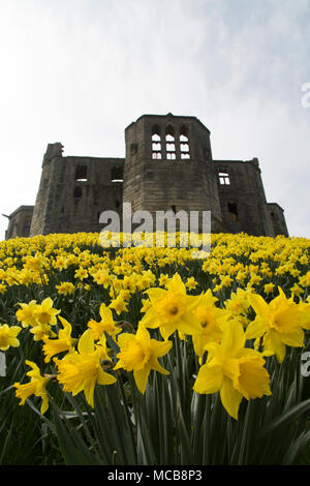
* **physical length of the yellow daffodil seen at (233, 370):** 9 cm
